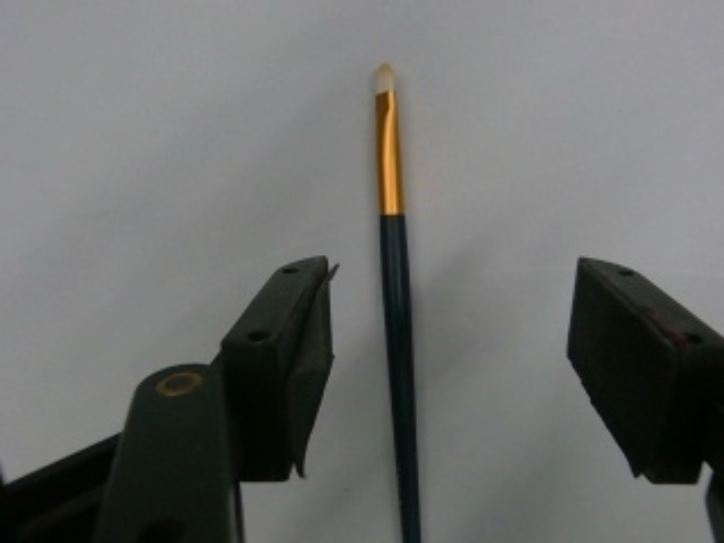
How far is the point at <98, 159> from me, looking through this camera?
That's 15.8 centimetres.

the camera and the point at <132, 93> more than 9 centimetres apart?
yes

Need depth of the point at <494, 127> from the camera.
It's 14.3 centimetres away.

Camera distance of the point at <166, 317>?
Somewhere near 15.5 centimetres.

How far away does the point at <116, 84> sit from the point where this was shot?
I'd say 15.7 centimetres.

What is the true 3D distance from the point at <494, 127> to the point at <166, 317>?
Estimated: 11.4 centimetres.

